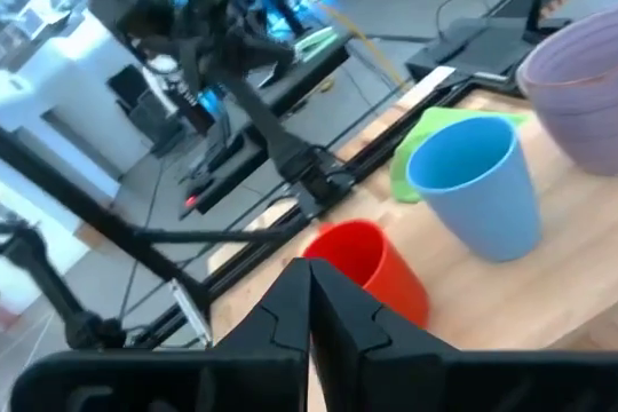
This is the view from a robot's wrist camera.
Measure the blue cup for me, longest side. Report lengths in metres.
0.118 metres
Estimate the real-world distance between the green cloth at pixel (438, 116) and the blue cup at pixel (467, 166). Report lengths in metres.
0.456 metres
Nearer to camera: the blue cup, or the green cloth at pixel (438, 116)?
the blue cup
